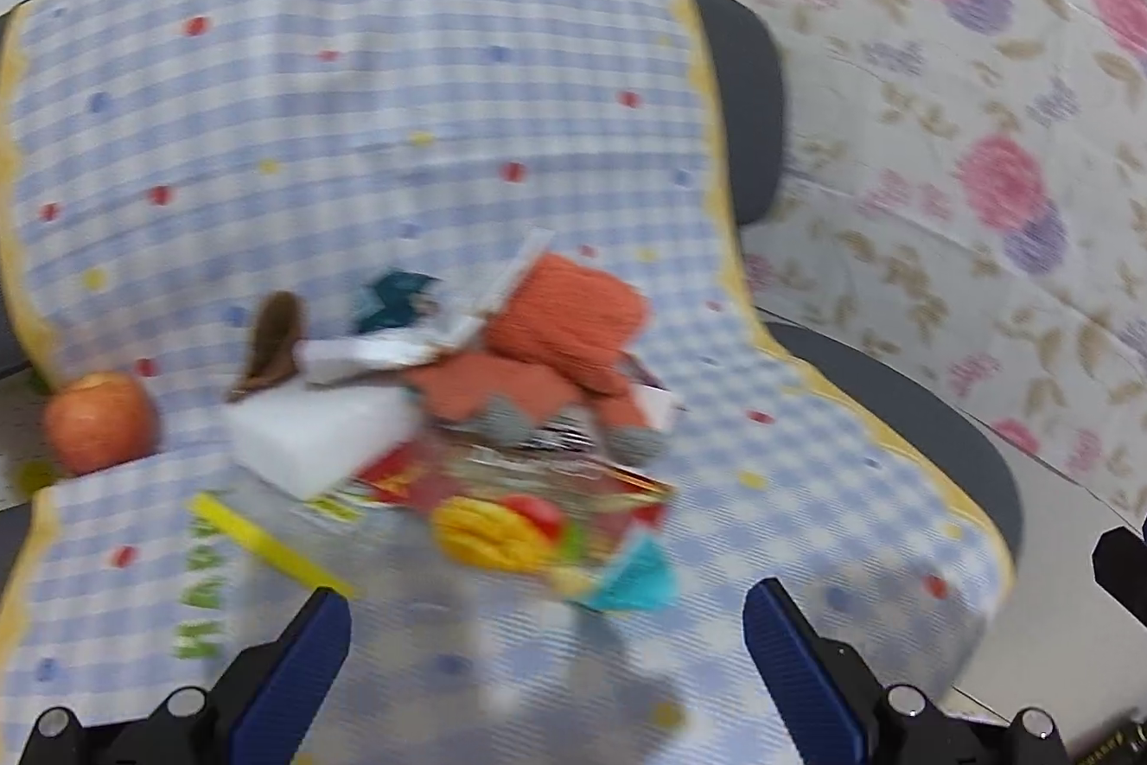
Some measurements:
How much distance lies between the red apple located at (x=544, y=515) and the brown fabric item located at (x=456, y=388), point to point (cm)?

6.9

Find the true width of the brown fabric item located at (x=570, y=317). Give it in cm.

6.3

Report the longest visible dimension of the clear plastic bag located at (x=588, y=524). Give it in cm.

10.6

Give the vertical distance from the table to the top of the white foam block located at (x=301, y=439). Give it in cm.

4.3

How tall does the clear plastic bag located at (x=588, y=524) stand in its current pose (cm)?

2.8

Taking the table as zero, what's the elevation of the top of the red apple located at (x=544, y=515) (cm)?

1.8

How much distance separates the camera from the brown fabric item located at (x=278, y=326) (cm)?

21.9

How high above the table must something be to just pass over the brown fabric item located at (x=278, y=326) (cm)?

8.8

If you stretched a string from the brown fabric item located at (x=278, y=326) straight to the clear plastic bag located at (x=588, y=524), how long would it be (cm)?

16.6

